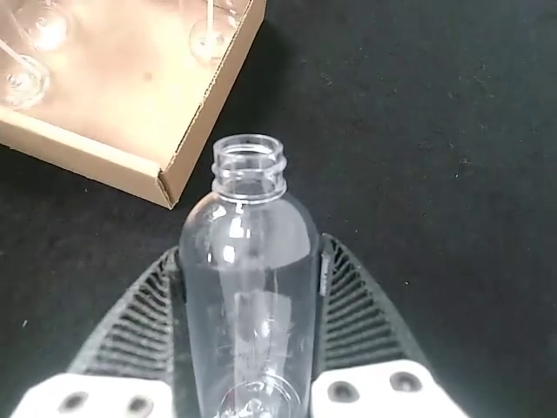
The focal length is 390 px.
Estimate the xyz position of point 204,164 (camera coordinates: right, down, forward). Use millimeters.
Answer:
(-40, -24, 232)

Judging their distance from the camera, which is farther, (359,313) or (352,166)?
(352,166)

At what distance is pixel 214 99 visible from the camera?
0.205m

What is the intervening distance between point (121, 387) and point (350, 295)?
0.066m

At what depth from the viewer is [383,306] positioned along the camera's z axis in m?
0.113

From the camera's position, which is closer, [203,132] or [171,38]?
[203,132]

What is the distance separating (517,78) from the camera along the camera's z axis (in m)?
0.269

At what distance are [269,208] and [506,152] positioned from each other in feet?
0.629

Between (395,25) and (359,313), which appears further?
(395,25)

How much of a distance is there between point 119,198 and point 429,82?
0.209 metres

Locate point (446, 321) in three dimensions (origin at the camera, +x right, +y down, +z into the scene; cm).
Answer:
(9.4, 6.4, 21.6)

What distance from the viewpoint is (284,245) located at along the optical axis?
0.436 feet

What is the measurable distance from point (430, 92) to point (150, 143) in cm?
18.1

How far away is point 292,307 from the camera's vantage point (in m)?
0.137

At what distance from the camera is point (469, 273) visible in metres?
0.225

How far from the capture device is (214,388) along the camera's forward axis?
14.1cm

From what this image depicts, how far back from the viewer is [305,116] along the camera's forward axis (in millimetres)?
248

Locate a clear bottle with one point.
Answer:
(248,297)
